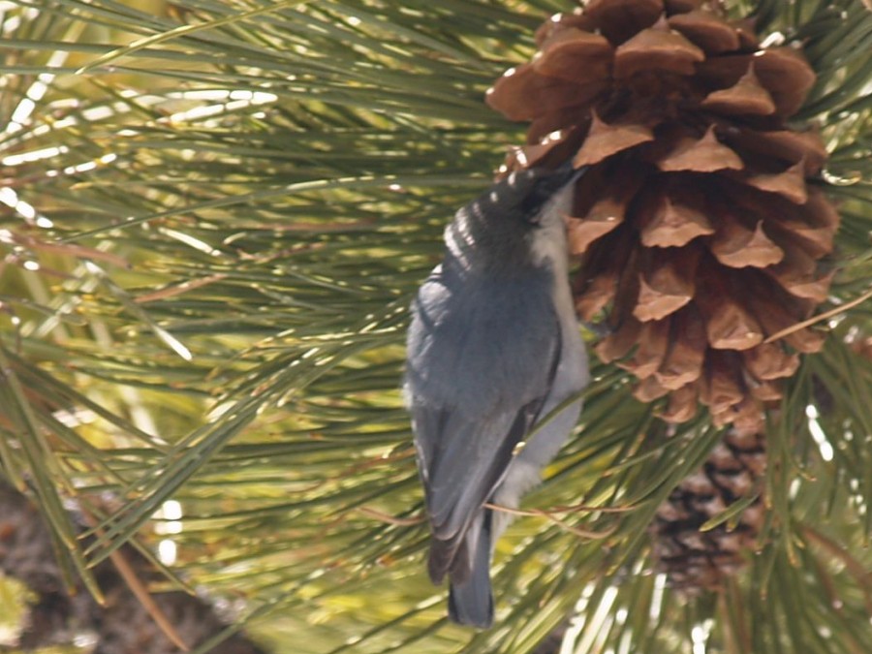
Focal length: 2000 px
### Actual length of the gray bird at pixel column 492, row 372, please.
10.2 centimetres.

### For my lab report, what is the width of the gray bird at pixel column 492, row 372?
4.0 centimetres.

### Report the depth value at the gray bird at pixel column 492, row 372.
47.2 centimetres.

